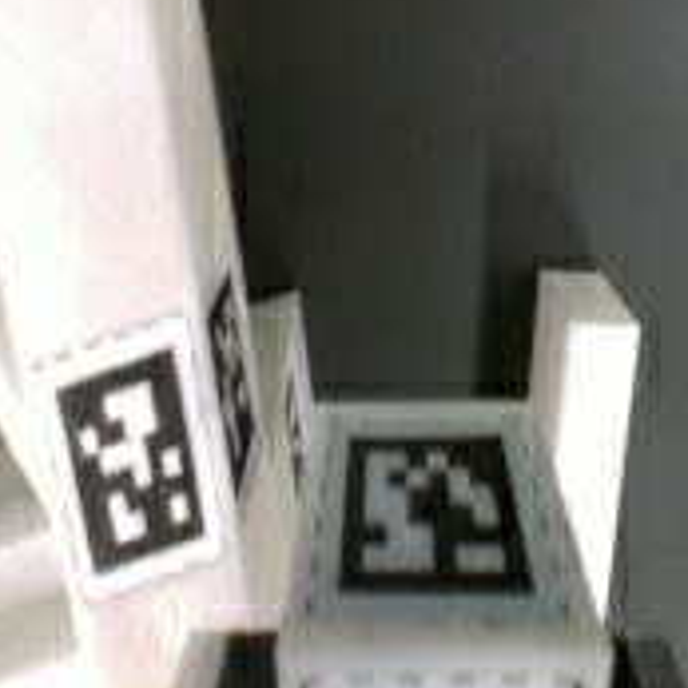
Q1. Estimate, in the real 3D scene, the distance from the spot at (220,566) to the spot at (471,81).
A1. approx. 12.0 centimetres

Q2. The spot at (598,526) or the spot at (129,574): which one is farther away from the camera?
A2. the spot at (598,526)

Q3. How far is the spot at (9,630) located from the spot at (252,518)?
A3. approx. 4.8 centimetres

Q4. Is the spot at (236,351) nearer to the camera than the spot at (471,81), or the other way round?
A4. the spot at (236,351)

Q5. How far is the spot at (220,566) from where the picture was taken?
A5. approx. 11.5 centimetres

